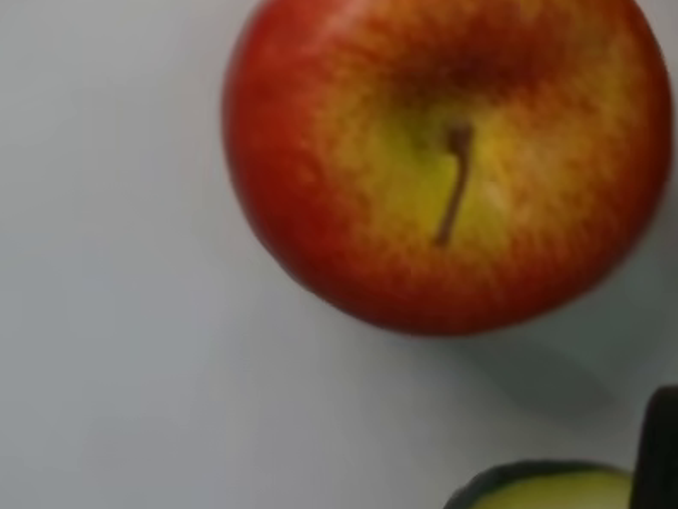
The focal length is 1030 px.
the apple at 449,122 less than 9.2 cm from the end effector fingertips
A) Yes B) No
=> A)
